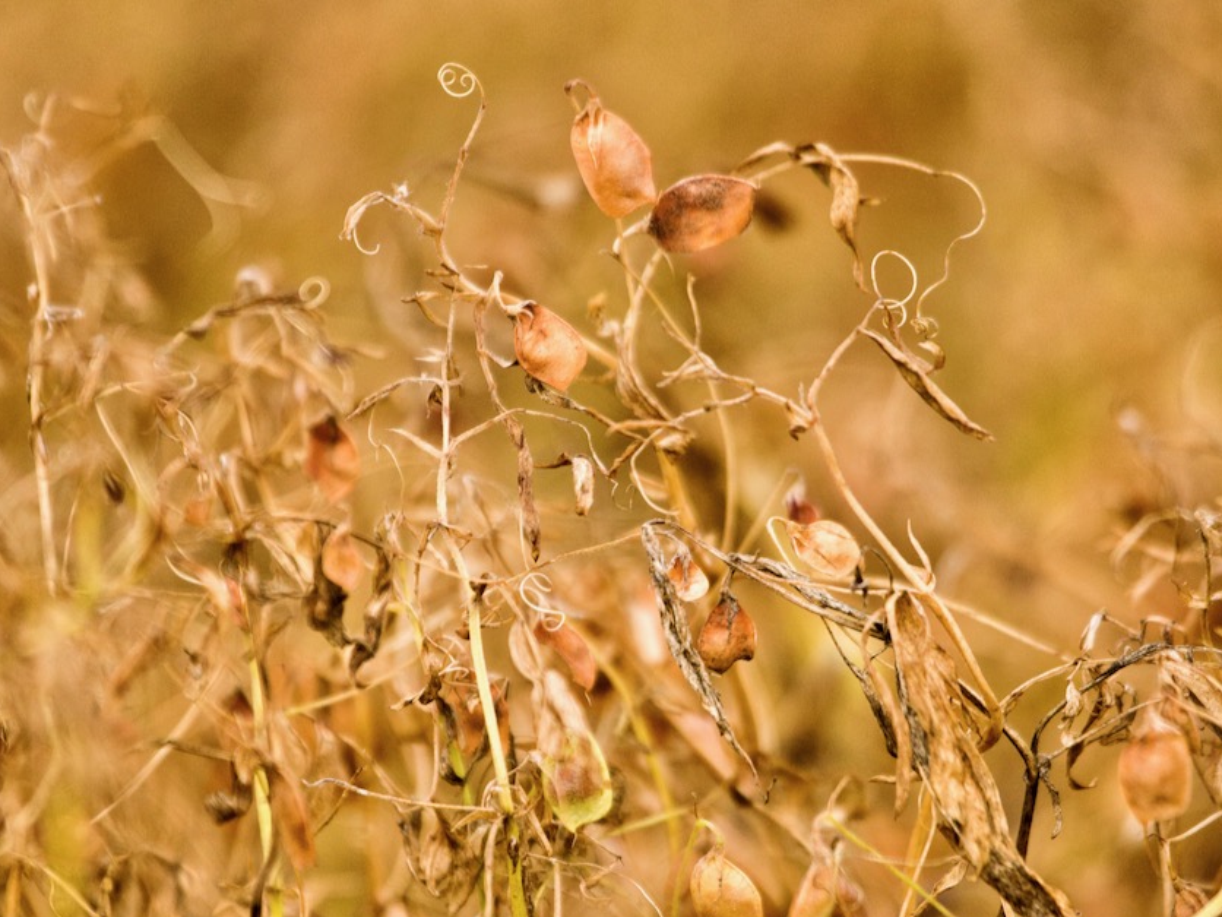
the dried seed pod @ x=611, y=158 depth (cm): 16
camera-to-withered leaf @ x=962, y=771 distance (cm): 14
